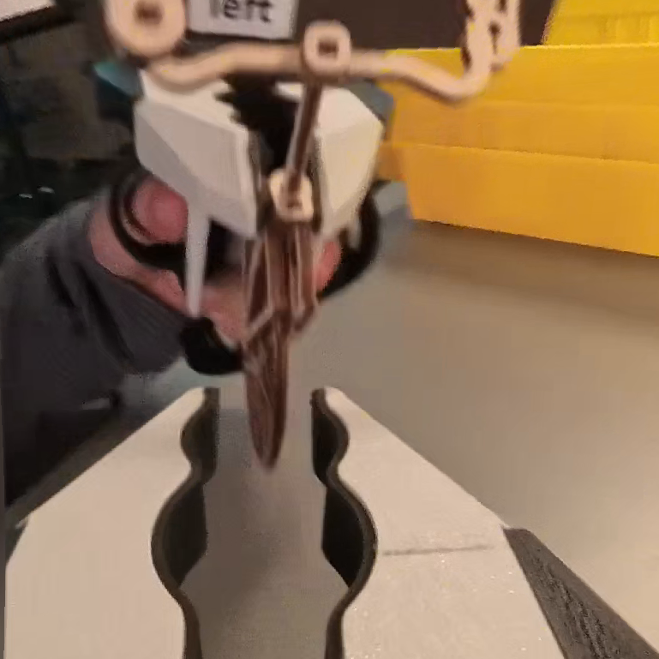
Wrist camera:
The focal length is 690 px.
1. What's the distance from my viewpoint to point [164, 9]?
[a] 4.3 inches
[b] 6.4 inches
[a] 4.3 inches
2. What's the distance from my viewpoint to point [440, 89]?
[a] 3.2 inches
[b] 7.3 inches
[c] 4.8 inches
[c] 4.8 inches
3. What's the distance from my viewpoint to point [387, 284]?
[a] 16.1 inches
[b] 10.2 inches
[a] 16.1 inches
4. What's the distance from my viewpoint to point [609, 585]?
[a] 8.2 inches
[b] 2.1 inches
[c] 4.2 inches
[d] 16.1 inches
[a] 8.2 inches
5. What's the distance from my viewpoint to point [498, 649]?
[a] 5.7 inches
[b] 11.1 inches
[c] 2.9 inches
[c] 2.9 inches
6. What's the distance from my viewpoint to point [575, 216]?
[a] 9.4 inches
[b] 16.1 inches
[b] 16.1 inches
